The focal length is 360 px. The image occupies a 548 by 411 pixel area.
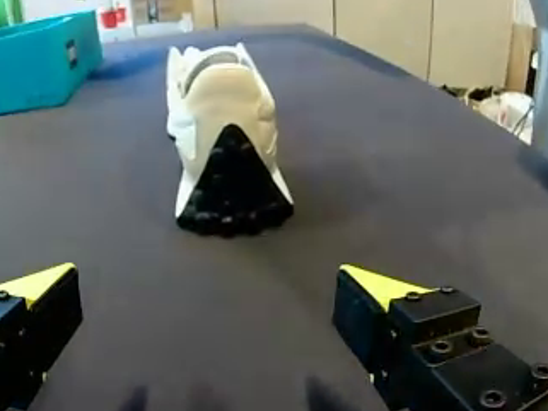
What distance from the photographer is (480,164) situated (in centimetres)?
35.3

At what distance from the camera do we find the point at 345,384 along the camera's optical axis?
0.175 m

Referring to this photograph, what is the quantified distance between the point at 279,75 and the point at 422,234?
447 mm

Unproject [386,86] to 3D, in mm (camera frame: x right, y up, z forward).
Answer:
(195, 190, 564)

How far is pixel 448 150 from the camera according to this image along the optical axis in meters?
0.380

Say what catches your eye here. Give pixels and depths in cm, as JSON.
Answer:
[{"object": "shoe", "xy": [222, 135], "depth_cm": 23.3}]

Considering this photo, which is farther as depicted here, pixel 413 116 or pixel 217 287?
pixel 413 116

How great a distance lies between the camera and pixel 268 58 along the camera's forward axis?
0.723 m

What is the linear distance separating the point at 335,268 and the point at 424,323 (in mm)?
173

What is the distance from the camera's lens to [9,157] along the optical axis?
371mm

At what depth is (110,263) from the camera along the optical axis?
243 millimetres

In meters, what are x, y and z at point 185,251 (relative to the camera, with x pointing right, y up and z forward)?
(-0.064, -0.035, 0.260)

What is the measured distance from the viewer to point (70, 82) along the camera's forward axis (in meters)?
0.561

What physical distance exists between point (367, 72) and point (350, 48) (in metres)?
0.222

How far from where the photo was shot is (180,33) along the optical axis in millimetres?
1063

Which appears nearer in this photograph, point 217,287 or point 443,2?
point 217,287

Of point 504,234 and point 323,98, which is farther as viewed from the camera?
point 323,98

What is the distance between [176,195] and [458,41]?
2850 millimetres
